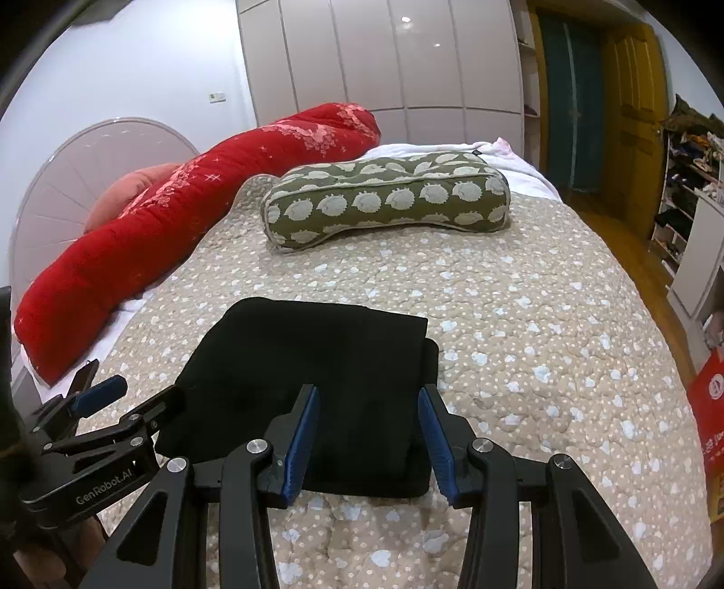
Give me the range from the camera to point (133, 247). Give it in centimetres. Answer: 38.7 cm.
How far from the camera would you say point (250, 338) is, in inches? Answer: The depth is 8.2 in.
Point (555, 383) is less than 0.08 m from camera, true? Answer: No.
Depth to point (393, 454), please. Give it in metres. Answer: Depth: 0.142 m.
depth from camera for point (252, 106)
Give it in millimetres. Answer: About 1716 mm from the camera.
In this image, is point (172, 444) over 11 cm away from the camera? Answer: Yes.
